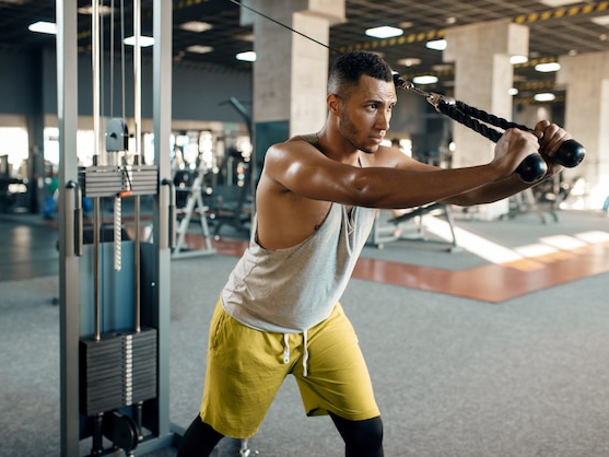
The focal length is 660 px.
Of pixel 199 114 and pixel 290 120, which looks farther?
pixel 199 114

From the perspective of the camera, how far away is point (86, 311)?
229 cm

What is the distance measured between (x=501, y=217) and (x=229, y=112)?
7755 millimetres

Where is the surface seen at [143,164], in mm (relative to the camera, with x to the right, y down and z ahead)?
(-573, -228, 2356)

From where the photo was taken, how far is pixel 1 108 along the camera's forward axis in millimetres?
13504

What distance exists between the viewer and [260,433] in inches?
106

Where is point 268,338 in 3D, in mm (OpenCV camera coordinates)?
(-95, 290, 1751)

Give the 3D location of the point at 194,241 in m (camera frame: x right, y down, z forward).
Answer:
(-1.50, 0.17, 9.00)

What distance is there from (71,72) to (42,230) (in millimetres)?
8945

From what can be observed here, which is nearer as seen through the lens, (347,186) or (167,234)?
(347,186)

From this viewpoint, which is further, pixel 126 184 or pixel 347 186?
pixel 126 184

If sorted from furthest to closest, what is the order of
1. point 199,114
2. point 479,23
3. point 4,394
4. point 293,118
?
point 199,114 → point 479,23 → point 293,118 → point 4,394

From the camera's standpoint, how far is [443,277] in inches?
249

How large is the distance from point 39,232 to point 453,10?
767 centimetres

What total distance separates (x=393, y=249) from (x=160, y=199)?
238 inches

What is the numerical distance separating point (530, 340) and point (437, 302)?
1.13 metres

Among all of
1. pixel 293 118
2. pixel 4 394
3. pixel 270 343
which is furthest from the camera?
pixel 293 118

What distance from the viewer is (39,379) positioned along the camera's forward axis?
330 cm

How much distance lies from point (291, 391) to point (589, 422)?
1331 mm

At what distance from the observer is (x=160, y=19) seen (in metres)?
2.33

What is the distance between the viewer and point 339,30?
506 inches

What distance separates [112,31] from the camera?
2754 mm

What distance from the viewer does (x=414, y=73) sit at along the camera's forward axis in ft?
62.4
